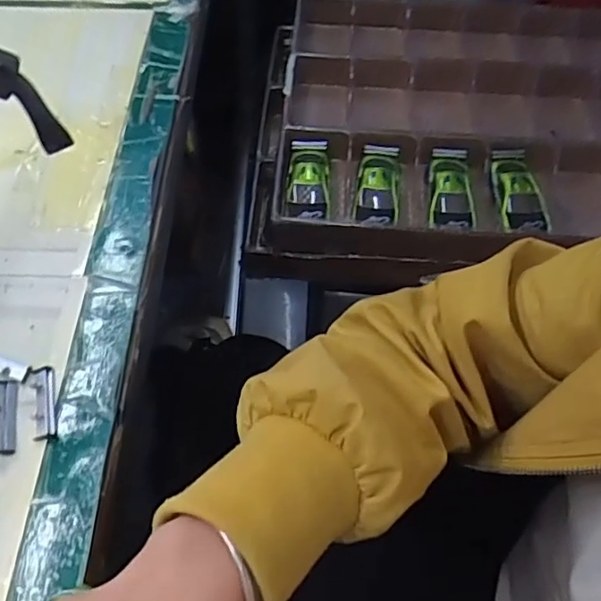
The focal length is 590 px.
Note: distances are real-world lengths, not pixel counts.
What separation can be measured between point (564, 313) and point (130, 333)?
24.6 cm

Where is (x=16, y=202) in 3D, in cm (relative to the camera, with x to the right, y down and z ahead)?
(-20.1, -6.9, 41.4)

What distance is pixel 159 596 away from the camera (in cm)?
21.9

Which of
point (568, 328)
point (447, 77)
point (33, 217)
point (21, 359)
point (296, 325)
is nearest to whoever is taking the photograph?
point (568, 328)

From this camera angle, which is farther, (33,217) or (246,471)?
(33,217)

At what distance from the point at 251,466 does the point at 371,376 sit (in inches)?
3.02

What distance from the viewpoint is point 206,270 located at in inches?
63.94

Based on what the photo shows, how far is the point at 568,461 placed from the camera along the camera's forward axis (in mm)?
276

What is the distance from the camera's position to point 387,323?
12.90 inches

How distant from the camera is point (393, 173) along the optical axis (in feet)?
2.210

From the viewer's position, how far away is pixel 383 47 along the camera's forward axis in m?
0.860

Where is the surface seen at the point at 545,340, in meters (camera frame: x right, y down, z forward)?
(0.126, 0.020, 0.301)

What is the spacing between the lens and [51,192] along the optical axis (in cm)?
41.7

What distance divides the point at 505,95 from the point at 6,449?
74.7 centimetres

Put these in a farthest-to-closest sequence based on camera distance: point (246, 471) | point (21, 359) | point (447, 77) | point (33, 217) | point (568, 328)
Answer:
point (447, 77) > point (33, 217) > point (21, 359) > point (568, 328) > point (246, 471)

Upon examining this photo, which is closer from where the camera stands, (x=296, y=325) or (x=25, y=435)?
(x=25, y=435)

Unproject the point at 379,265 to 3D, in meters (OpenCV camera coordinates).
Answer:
(0.089, -0.040, 0.660)

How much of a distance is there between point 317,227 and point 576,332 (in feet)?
1.196

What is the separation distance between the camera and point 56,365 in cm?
34.2

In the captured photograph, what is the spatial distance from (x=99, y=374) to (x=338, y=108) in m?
0.597

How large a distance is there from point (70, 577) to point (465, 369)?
0.224 meters

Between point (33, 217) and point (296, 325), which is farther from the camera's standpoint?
point (296, 325)

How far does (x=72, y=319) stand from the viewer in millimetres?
360
